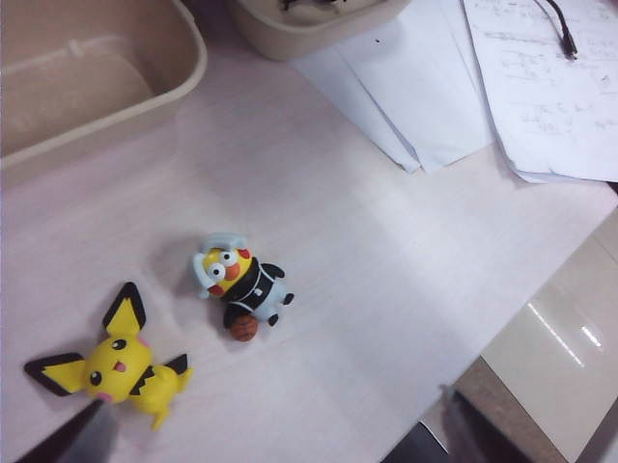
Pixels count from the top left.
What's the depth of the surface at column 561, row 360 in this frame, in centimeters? Approximately 115cm
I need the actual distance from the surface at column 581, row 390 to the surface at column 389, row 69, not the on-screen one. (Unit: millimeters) Approximately 1114mm
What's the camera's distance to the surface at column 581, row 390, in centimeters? Approximately 113cm
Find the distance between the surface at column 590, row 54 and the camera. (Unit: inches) Approximately 18in
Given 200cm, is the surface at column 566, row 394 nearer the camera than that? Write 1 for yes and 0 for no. 1
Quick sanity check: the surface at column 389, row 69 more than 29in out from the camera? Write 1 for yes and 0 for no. 0
